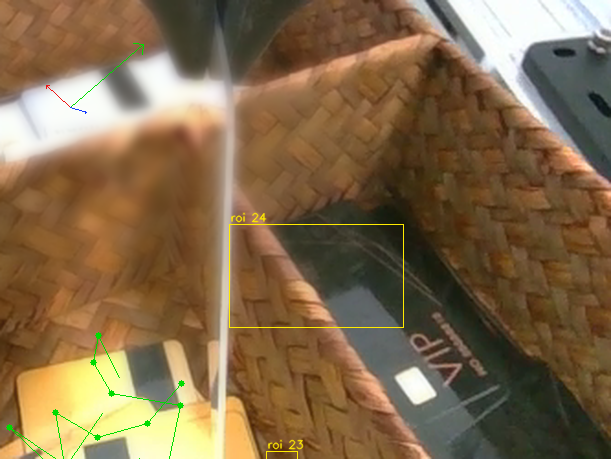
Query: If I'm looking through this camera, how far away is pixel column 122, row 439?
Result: 235 millimetres
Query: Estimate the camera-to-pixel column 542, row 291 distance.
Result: 270 millimetres
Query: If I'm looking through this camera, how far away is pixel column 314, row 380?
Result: 205 millimetres
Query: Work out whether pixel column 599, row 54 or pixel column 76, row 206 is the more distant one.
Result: Pixel column 599, row 54
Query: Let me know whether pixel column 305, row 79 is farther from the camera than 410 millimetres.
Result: No
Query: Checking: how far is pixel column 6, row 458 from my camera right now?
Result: 229 millimetres
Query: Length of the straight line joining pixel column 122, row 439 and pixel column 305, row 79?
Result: 120 millimetres
